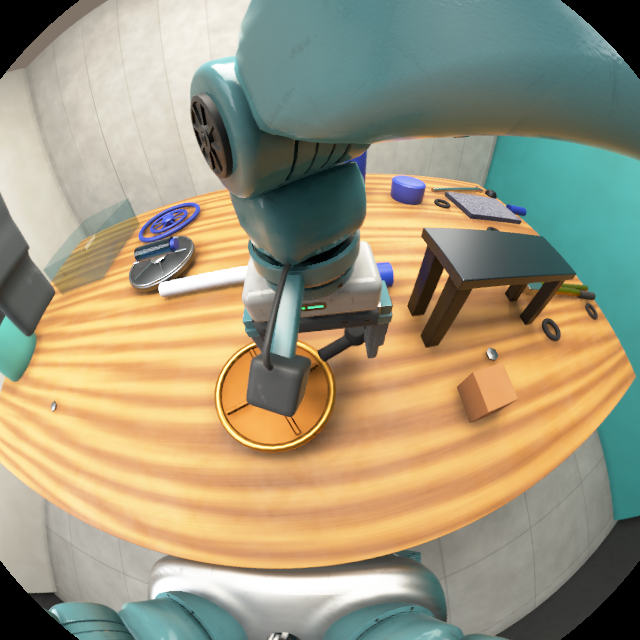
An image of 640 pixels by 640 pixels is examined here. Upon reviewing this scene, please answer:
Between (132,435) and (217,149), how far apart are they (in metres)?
0.379

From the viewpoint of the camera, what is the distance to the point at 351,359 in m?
0.326

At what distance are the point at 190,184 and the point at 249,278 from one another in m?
1.787

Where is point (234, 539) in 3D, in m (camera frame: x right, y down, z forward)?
(-0.097, 0.250, 0.182)

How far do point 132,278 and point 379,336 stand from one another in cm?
53.3

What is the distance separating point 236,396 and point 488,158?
243.4cm

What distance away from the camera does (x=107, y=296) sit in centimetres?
43.6

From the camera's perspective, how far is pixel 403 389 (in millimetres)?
295

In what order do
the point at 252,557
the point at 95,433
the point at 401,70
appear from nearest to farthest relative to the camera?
the point at 401,70 → the point at 252,557 → the point at 95,433

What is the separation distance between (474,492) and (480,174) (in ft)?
7.717

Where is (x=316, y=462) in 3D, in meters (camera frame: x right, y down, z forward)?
(-0.004, 0.164, 0.244)

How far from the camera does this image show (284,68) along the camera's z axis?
0.030 meters

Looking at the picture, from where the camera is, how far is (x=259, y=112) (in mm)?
48

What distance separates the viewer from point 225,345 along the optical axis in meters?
0.345

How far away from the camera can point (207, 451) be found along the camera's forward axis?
0.249m

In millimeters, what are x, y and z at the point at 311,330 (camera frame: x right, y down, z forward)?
(-7, 8, 188)

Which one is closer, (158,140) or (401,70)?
(401,70)

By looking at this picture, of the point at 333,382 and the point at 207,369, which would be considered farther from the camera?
the point at 207,369

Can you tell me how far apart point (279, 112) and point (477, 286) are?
0.833 ft

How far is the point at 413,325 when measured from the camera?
357 mm

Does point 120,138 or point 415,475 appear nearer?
point 415,475

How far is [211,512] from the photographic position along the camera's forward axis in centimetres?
20.0

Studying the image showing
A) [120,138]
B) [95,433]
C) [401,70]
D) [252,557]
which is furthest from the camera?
[120,138]
